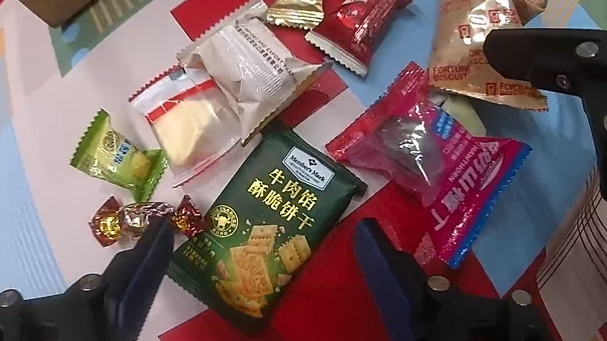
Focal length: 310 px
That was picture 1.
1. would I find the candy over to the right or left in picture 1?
right
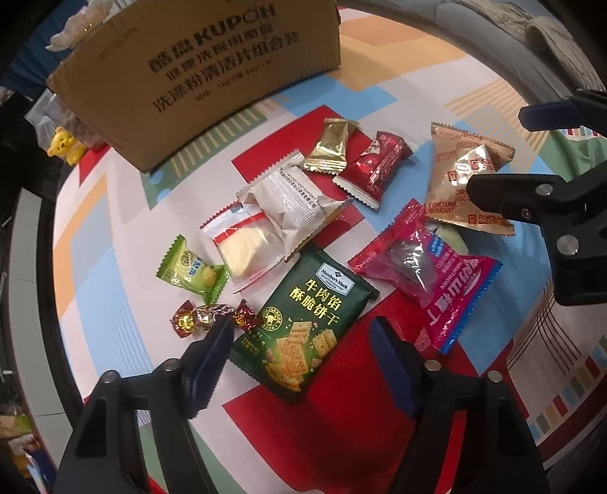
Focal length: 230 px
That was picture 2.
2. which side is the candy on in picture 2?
right
